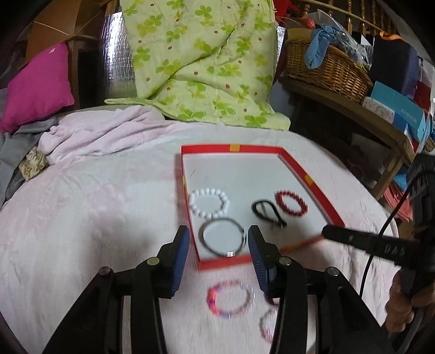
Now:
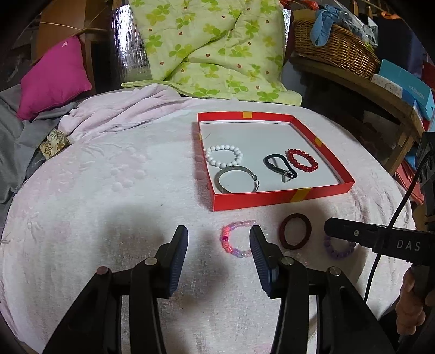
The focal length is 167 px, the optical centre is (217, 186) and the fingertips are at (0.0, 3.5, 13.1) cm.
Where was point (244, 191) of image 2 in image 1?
[230, 248]
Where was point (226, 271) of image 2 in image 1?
[214, 332]
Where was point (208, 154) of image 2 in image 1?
[192, 200]
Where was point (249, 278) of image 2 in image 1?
[237, 337]
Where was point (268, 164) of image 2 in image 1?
[256, 212]
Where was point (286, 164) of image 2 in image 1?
[275, 212]
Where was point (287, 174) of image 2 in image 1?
[276, 223]
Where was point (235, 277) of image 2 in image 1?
[223, 337]
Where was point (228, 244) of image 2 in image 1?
[215, 306]
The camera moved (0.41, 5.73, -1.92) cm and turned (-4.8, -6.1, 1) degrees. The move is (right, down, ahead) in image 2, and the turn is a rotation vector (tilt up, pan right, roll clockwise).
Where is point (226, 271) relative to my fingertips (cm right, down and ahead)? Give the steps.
Same point in image 1: (214, 332)
Lens distortion: too large to triangulate
Estimated depth ≈ 16.3 cm
Right of the camera ≈ 1.0 cm
Down from the camera ≈ 9.0 cm
From the fingertips = (right, down, depth) − fingertips = (1.0, 9.0, 16.3) − (0.0, 3.5, 13.1) = (1.0, 5.5, 3.2) cm
Would closing now pinch that exact spot? no
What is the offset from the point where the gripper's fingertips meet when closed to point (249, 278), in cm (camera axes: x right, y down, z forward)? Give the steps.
Same point in image 1: (237, 337)
Lens distortion: too large to triangulate
Estimated depth ≈ 15.7 cm
Right of the camera ≈ 3.5 cm
Down from the camera ≈ 9.8 cm
From the fingertips = (right, down, depth) − fingertips = (3.5, 9.8, 15.7) − (0.0, 3.5, 13.1) = (3.5, 6.3, 2.6) cm
Would closing now pinch that exact spot? no
